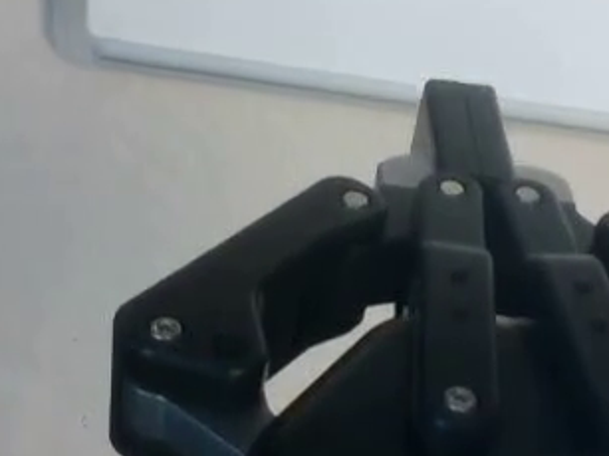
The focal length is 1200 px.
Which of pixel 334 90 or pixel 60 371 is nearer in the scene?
pixel 334 90

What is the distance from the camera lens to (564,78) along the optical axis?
608mm

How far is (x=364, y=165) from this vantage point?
2.136 feet

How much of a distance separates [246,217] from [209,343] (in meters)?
0.527

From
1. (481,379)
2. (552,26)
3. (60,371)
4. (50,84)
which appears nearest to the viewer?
(481,379)

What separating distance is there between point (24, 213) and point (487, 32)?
27.9 cm

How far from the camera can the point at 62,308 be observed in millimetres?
730

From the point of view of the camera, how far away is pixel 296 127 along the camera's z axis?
2.102ft

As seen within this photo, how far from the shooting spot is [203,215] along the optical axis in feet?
2.234

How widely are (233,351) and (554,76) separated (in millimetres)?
483

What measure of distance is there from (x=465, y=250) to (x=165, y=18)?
46.4 centimetres

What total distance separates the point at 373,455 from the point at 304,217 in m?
0.051

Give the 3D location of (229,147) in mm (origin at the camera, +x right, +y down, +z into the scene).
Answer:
(-41, -43, 652)

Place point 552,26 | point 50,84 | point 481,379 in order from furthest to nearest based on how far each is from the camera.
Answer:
1. point 50,84
2. point 552,26
3. point 481,379

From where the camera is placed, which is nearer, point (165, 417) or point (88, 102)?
point (165, 417)

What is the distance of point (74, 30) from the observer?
2.018ft

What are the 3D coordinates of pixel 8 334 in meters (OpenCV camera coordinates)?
(-0.183, 0.066, 0.745)

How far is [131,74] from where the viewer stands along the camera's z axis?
2.058 ft

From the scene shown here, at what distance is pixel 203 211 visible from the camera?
2.228 feet

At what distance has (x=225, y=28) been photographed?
606mm

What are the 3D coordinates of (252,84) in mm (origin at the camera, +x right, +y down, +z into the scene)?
(-26, -74, 625)

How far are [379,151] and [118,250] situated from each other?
0.550ft

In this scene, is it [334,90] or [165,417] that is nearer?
[165,417]
